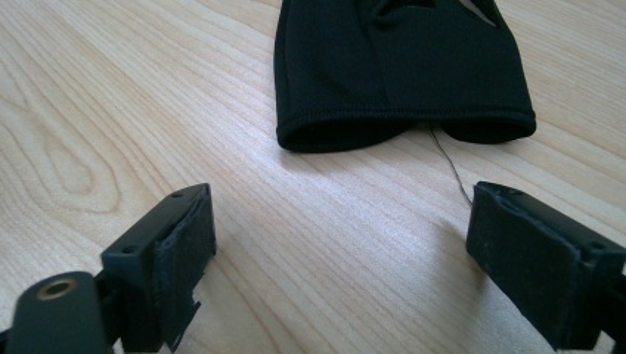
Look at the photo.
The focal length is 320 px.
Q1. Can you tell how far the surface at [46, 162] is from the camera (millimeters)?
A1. The camera is 115 mm from the surface at [46, 162].

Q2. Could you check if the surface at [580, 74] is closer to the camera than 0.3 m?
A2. yep

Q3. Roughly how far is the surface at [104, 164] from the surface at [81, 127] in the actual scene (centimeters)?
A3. The distance is about 2.2 cm.

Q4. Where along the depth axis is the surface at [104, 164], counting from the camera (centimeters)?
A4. Its depth is about 11.5 cm.

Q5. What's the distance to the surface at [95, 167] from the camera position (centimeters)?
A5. The depth is 11.5 cm.

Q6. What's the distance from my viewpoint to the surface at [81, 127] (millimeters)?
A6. Close to 124 mm.

